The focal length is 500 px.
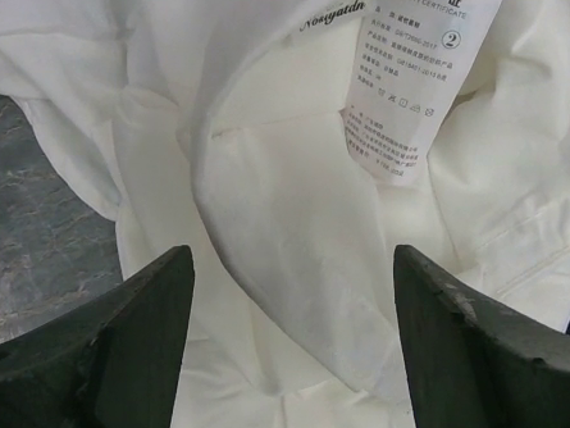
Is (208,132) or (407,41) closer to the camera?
(208,132)

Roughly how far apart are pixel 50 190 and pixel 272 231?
118 millimetres

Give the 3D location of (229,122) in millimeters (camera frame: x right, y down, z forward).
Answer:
(-21, -35, 190)

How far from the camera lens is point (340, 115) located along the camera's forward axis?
0.219m

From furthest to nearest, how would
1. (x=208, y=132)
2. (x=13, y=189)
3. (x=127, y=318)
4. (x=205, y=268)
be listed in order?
(x=13, y=189) > (x=205, y=268) > (x=208, y=132) > (x=127, y=318)

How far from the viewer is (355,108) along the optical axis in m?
0.216

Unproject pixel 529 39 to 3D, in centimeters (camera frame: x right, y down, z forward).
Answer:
(9.4, -6.7, 18.7)

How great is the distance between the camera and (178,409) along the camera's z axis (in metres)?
0.232

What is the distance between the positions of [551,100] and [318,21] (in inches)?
3.89

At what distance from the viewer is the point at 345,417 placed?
9.84 inches

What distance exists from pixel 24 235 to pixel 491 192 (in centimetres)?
21.2

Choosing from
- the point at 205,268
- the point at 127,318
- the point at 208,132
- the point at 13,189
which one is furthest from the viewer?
the point at 13,189

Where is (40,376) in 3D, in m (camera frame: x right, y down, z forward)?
(-0.032, 0.021, 0.067)

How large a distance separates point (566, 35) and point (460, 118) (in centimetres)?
5.0

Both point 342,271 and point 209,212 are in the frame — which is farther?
point 342,271

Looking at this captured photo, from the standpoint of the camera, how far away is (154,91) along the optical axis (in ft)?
0.682

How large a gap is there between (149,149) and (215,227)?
63 millimetres

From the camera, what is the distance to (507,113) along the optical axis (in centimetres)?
19.5

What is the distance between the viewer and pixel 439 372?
10.1cm

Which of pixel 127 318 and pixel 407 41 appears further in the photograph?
pixel 407 41

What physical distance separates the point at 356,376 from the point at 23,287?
0.501 feet

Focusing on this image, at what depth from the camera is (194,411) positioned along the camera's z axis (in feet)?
0.765

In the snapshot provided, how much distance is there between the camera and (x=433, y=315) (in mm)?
106
